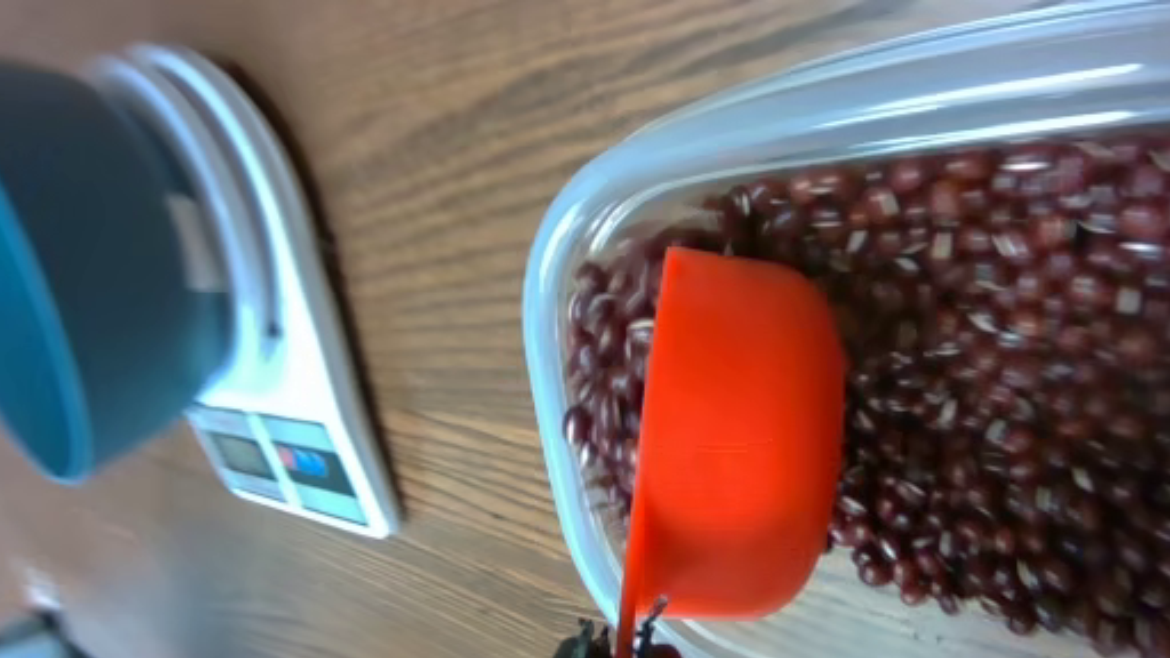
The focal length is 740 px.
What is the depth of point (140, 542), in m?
0.63
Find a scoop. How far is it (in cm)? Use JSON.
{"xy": [739, 467], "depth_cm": 10.4}
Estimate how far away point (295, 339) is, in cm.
31.0
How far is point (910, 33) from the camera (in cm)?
15.7
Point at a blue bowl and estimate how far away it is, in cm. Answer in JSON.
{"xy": [87, 334], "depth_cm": 24.1}
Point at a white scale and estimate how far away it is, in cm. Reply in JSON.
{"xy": [275, 419], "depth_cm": 34.8}
